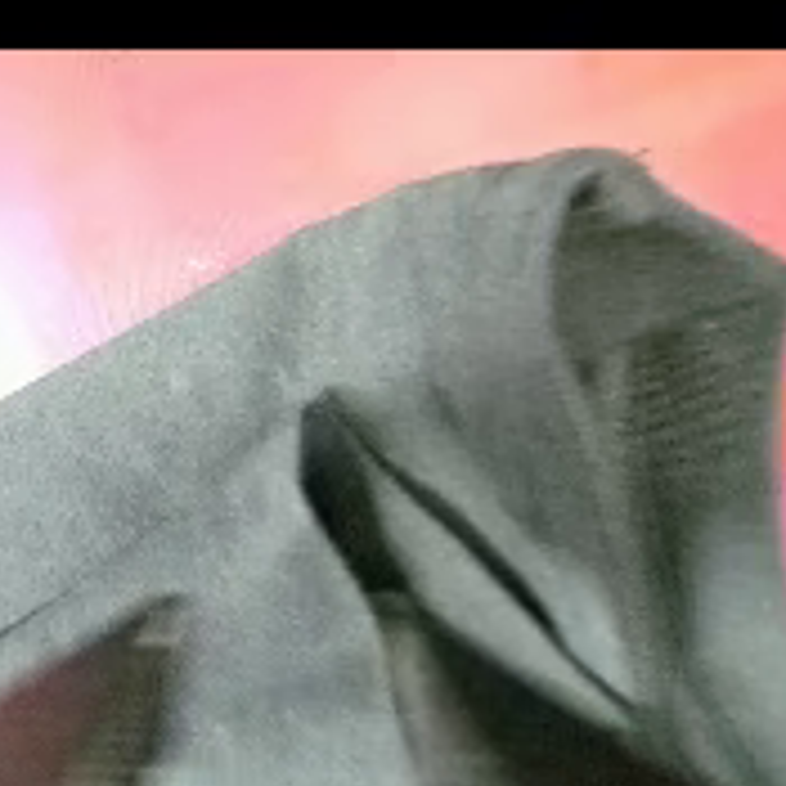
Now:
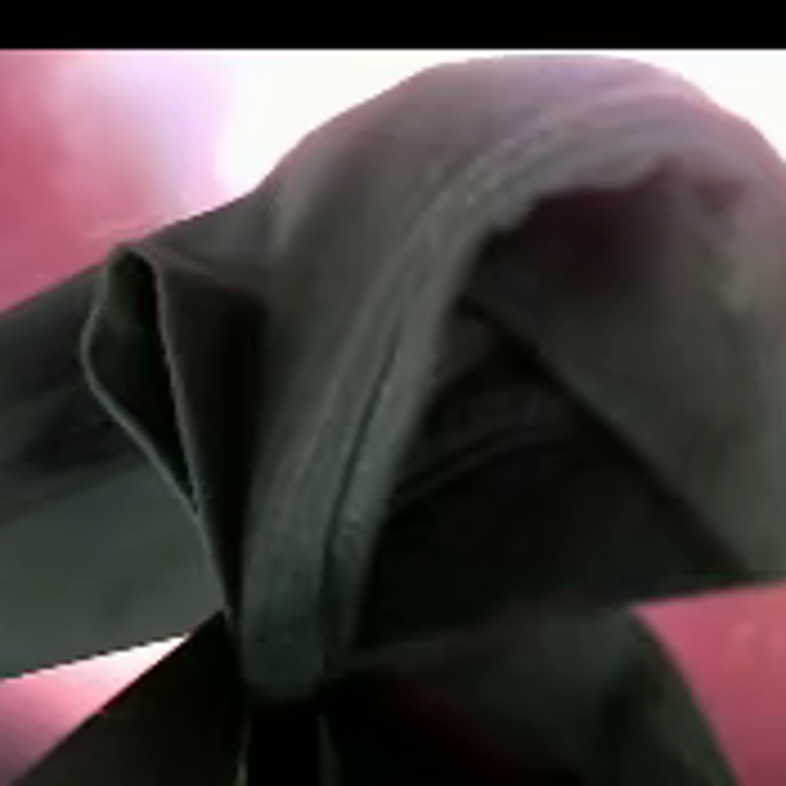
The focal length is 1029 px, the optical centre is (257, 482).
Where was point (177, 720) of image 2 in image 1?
on the gripper
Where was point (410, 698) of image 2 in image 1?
on the gripper
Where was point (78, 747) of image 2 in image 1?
on the gripper
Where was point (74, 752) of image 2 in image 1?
on the gripper
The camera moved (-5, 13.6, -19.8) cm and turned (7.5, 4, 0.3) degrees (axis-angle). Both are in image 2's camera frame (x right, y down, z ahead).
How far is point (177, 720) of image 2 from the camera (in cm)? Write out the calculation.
Same point in image 1: it moves with the camera, so can't triangulate
Estimated depth ≈ 11.5 cm
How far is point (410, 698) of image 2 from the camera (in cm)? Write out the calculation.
Same point in image 1: it moves with the camera, so can't triangulate
Estimated depth ≈ 12.4 cm
